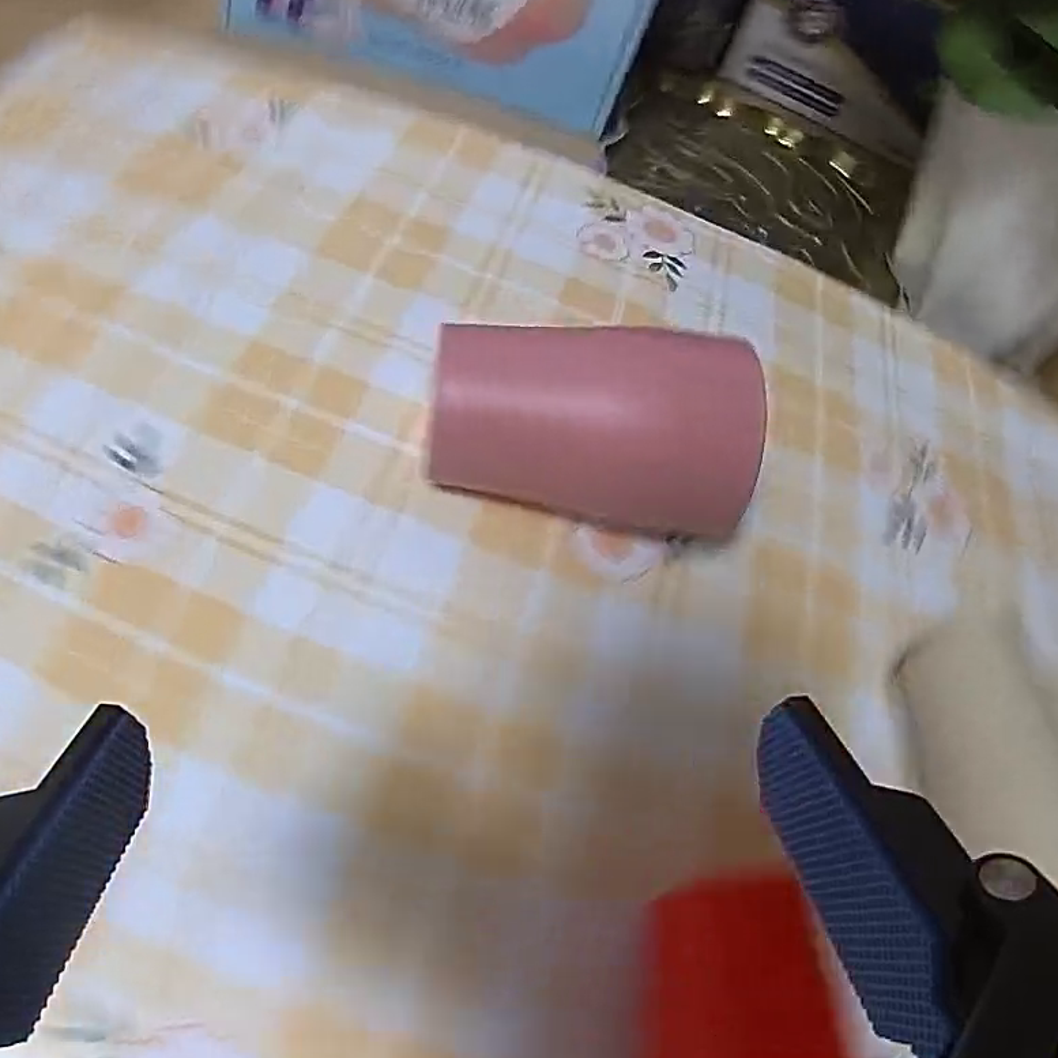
Vertical direction in the photo, the red cup at pixel column 735, row 996 to the pink cup at pixel column 599, row 437: up.
In order to be centred horizontally, the red cup at pixel column 735, row 996 would have to be shifted to the left.
Compared with the pink cup at pixel column 599, row 437, the red cup at pixel column 735, row 996 is, in distance from the camera, closer.
